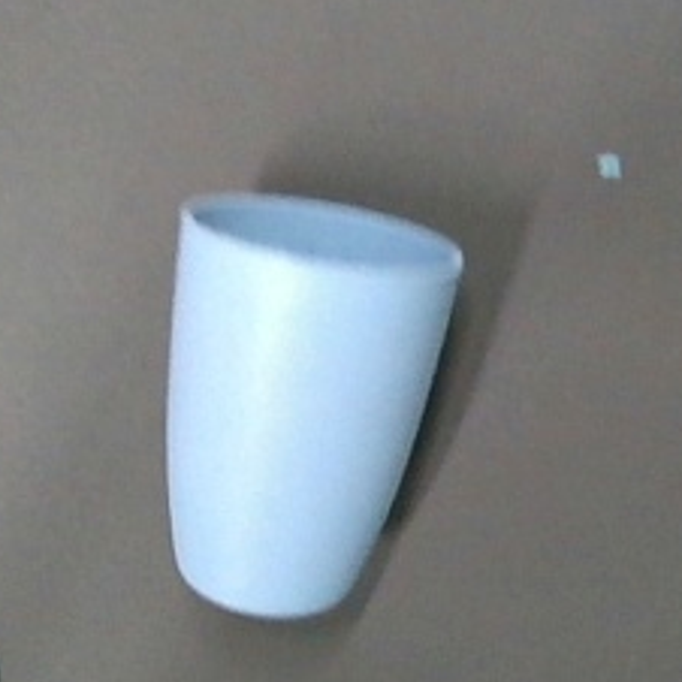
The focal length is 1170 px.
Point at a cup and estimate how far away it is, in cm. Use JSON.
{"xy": [300, 414], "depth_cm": 29.7}
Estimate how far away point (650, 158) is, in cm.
36.1
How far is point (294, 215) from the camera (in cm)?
34.5
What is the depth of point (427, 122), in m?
0.357
